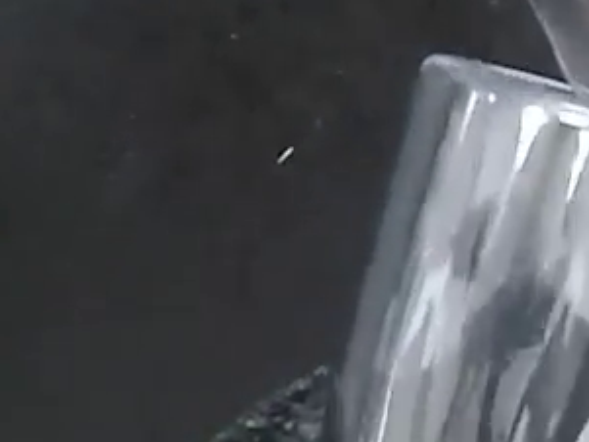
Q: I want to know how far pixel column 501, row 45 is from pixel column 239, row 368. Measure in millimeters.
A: 67
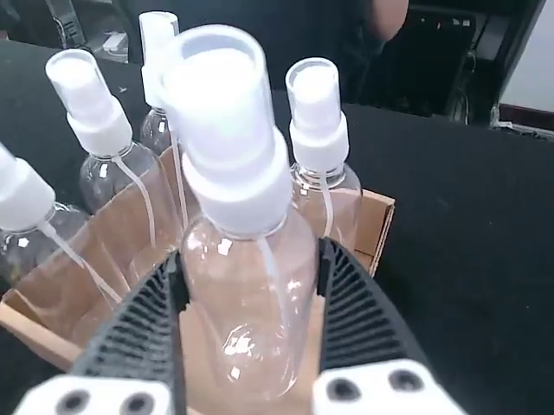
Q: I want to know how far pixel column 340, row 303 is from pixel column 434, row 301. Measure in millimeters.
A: 179
